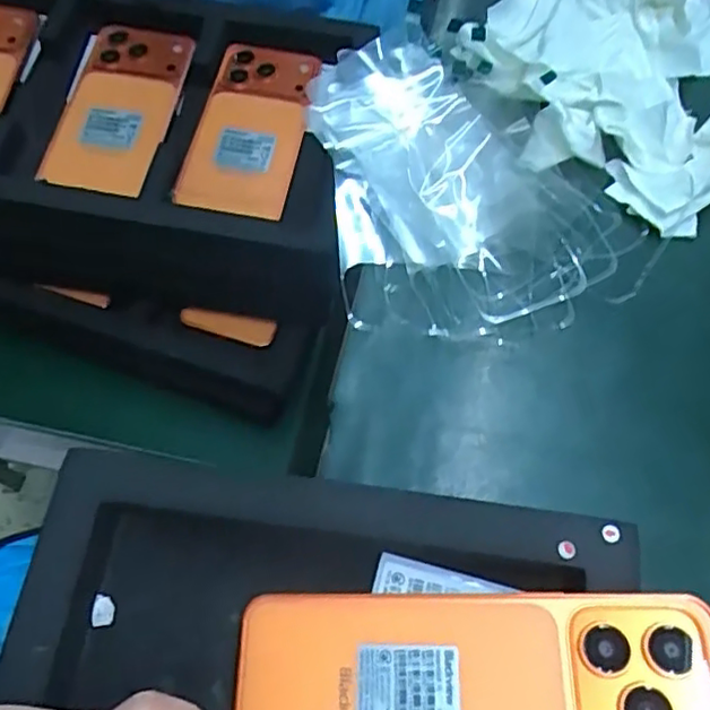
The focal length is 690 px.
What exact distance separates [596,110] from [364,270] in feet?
0.52

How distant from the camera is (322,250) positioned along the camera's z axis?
0.43 metres

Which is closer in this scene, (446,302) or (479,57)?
(446,302)

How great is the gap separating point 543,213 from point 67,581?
272 millimetres

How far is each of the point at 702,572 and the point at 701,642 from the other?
6.7 cm

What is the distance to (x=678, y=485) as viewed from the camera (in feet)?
1.01

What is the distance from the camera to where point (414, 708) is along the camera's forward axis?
234 millimetres

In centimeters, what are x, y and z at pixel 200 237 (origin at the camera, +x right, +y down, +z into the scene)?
(-9.8, -7.4, 44.0)

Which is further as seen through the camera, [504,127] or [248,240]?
[248,240]

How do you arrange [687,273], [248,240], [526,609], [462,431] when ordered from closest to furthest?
[526,609] < [462,431] < [687,273] < [248,240]

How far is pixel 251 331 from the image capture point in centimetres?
53.4

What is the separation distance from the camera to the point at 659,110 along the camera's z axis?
1.159 ft

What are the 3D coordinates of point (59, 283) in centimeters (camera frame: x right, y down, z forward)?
(-21.5, -5.2, 50.5)

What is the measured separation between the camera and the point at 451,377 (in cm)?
31.8

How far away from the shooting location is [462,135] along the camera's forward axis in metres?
0.36

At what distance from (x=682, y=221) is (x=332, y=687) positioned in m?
0.27

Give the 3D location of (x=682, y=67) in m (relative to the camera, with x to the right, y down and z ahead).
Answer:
(0.182, -0.160, 0.385)

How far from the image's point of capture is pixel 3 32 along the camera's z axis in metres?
0.48

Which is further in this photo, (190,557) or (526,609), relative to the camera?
(190,557)

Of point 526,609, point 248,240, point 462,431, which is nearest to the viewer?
point 526,609

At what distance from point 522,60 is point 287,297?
0.22 metres

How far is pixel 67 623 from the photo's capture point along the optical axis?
266mm

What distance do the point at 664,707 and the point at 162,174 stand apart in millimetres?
408
